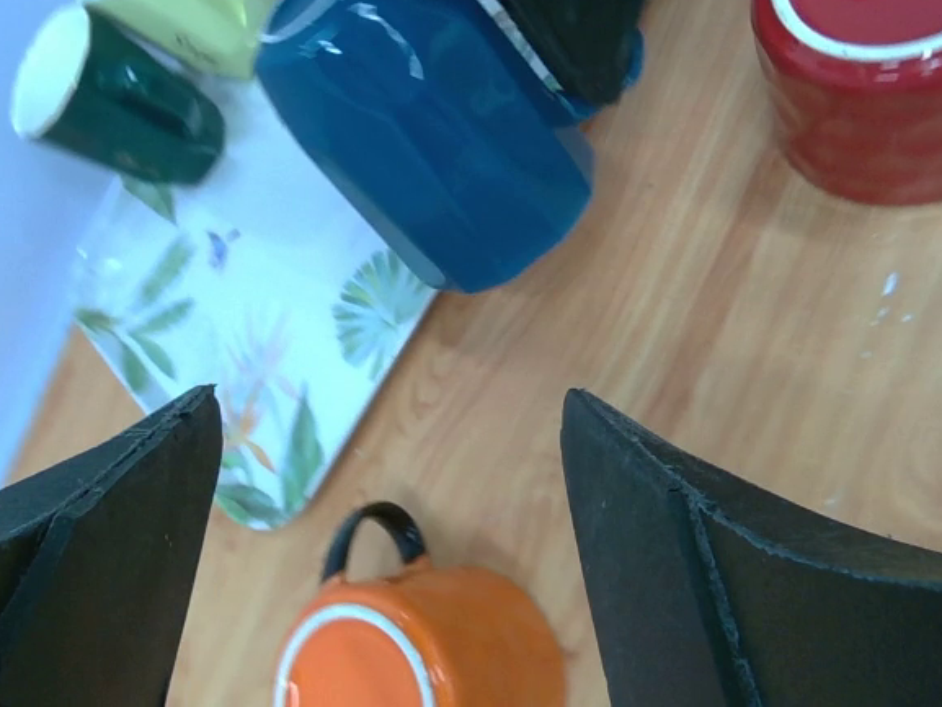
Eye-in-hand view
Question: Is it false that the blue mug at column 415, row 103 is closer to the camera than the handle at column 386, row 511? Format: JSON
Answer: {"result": "no"}

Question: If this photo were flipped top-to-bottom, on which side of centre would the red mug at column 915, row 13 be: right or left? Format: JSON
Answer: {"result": "right"}

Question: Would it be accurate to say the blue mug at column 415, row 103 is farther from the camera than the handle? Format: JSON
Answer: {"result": "no"}

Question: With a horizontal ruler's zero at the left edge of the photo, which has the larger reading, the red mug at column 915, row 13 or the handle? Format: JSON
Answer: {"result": "the red mug"}

